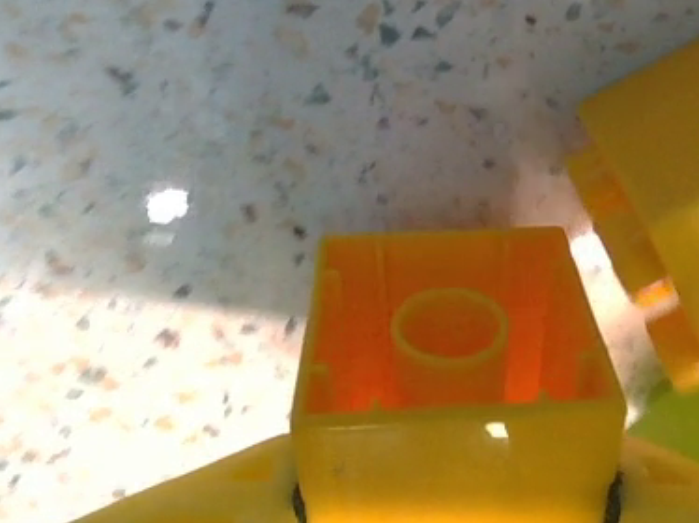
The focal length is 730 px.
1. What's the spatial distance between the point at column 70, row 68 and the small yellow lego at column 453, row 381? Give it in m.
Roughly 0.060 m.
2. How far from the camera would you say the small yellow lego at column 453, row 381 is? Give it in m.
Roughly 0.083 m.
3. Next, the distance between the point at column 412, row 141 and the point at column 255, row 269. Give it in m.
Roughly 0.030 m.
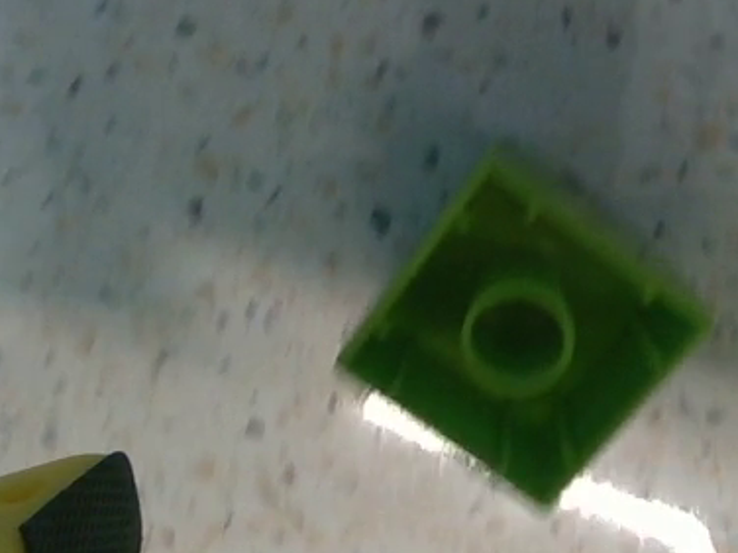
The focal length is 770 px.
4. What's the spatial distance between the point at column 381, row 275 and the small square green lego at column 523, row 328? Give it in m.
Roughly 0.028 m.
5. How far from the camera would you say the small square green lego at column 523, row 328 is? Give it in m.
Roughly 0.092 m.
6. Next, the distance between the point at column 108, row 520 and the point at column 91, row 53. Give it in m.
Roughly 0.064 m.
